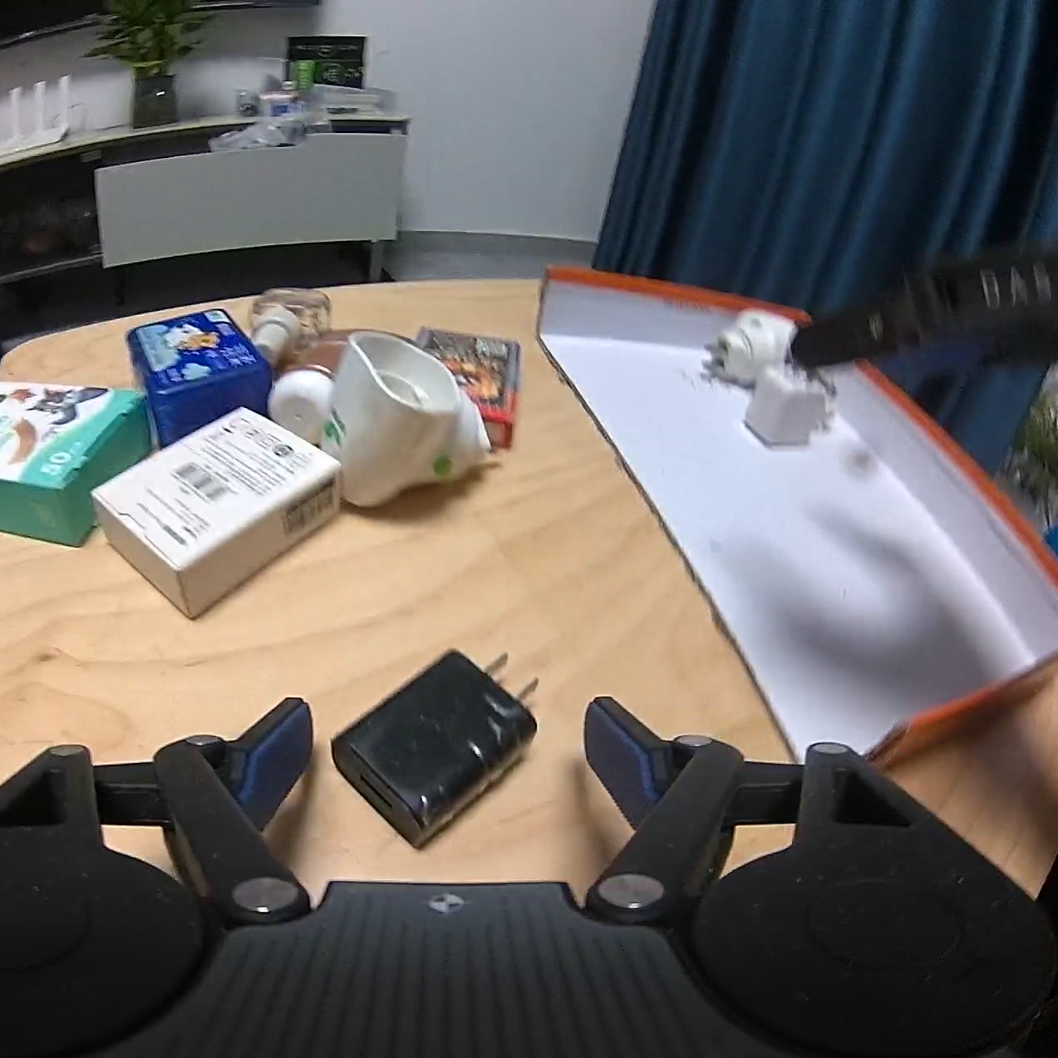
[INFO] the small white charger at (786, 405) vs the green box nearer: green box
[INFO] far object the black plug charger at (435, 746) vs the blue tin: blue tin
[INFO] object width the black plug charger at (435, 746) (centimeters): 4.7
